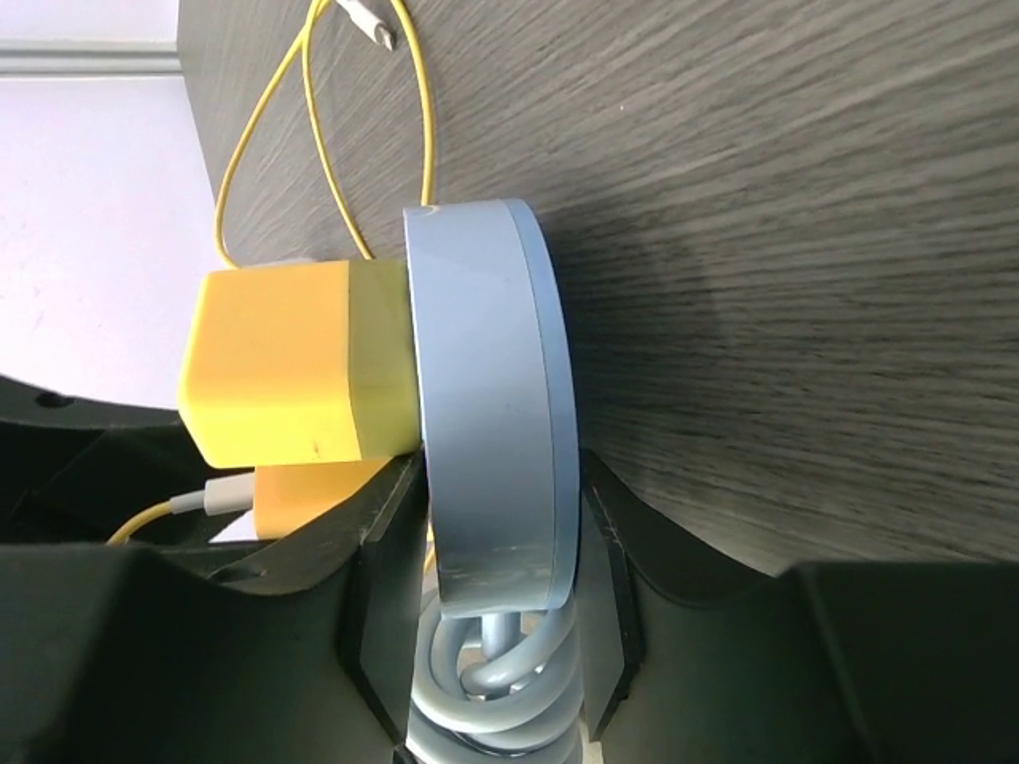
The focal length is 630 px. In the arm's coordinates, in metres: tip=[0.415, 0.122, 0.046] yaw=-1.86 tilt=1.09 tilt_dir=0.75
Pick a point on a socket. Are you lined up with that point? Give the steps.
Socket: pixel (478, 350)
Going straight down, the gripper lands at: (609, 424)
Offset right in the picture ≈ 0.018 m (measured in the arm's xy plane; from this camera angle, the point appears left of the landing spot)
Offset up in the picture ≈ 0.037 m
Picture right, in the arm's axes = (cos(yaw), sin(yaw)) = (cos(-1.86), sin(-1.86)) = (-0.285, -0.958)
Picture up, in the arm's axes = (-sin(yaw), cos(yaw)) = (0.958, -0.285)
Move = offset right × picture right + offset up × picture up = 0.018 × (-0.285, -0.958) + 0.037 × (0.958, -0.285) = (0.030, -0.028) m
Target = tip + move = (0.415, 0.122) + (0.030, -0.028) = (0.445, 0.094) m
Length of the move = √(0.030² + (-0.028)²) = 0.041 m
Lined up (within 0.02 m)? 0.041 ≥ 0.02, so no
